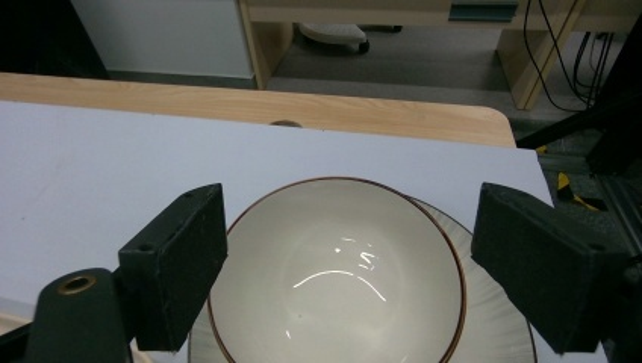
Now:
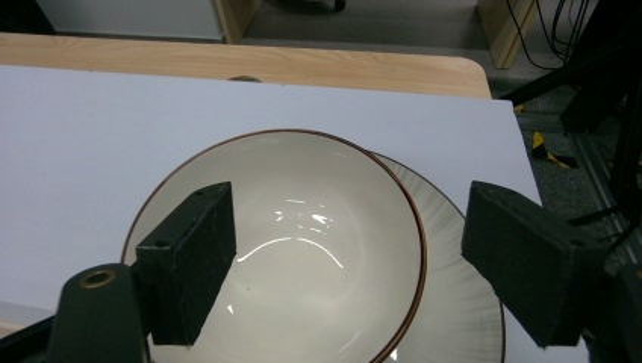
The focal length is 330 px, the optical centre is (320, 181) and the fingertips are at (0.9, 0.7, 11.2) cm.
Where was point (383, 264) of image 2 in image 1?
[424, 298]
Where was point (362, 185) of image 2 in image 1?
[404, 227]
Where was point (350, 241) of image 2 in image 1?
[392, 276]
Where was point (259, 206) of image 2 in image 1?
[309, 242]
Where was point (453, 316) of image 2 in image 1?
[488, 351]
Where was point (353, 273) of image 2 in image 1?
[395, 305]
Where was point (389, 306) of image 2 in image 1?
[432, 336]
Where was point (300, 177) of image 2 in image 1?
[347, 218]
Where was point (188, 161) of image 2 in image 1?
[251, 206]
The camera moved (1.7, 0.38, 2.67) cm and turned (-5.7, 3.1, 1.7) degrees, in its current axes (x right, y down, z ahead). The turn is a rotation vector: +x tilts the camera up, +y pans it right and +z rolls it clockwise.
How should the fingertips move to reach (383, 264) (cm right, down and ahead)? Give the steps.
In image 1: (424, 298)
Lens distortion: small
With the camera's turn undone = (424, 298) rotated by (5.7, -3.1, -1.7) degrees = (405, 258)
Shift in x = 405 - 383 = 22 px
Pixels from centre = 405 - 320 = 85 px
Depth = (focal length * move right - pixels from centre * move ahead) / shift = (330 * 1.7 - 85 * 2.67) / 22 = (561 - 226.95) / 22 = 334.05 / 22 = 15.2 cm
Right of the camera = (x - centre x) * depth / focal length = (383 - 320) * 15.2 / 330 = 2.9 cm
Down from the camera = (y - centre y) * depth / focal length = (264 - 181) * 15.2 / 330 = 3.8 cm
From the fingertips = (right, down, depth) - fingertips = (2.9, 3.8, 15.2) - (0.9, 0.7, 11.2) = (2.0, 3.1, 4.0) cm
Between the fingers? no
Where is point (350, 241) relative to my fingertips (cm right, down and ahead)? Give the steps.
In image 1: (392, 276)
Lens distortion: small
With the camera's turn undone = (392, 276) rotated by (5.7, -3.1, -1.7) degrees = (374, 239)
Shift in x = 374 - 350 = 24 px
Pixels from centre = 374 - 320 = 54 px
Depth = (focal length * move right - pixels from centre * move ahead) / shift = (330 * 1.7 - 54 * 2.67) / 24 = (561 - 144.18) / 24 = 416.82 / 24 = 17.4 cm
Right of the camera = (x - centre x) * depth / focal length = (350 - 320) * 17.4 / 330 = 1.6 cm
Down from the camera = (y - centre y) * depth / focal length = (241 - 181) * 17.4 / 330 = 3.2 cm
From the fingertips = (right, down, depth) - fingertips = (1.6, 3.2, 17.4) - (0.9, 0.7, 11.2) = (0.7, 2.5, 6.2) cm
Between the fingers? no
